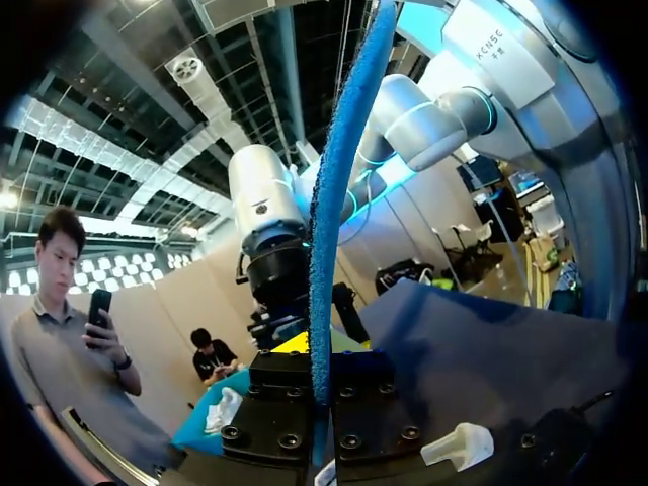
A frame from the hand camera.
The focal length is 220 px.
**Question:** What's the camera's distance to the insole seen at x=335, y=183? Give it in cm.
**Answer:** 5.2

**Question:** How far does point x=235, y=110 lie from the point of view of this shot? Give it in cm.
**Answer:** 406.9

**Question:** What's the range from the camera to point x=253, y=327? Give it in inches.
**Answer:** 9.4

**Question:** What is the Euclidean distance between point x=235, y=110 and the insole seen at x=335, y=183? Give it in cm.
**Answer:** 559.6

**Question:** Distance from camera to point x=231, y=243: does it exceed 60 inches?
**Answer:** Yes

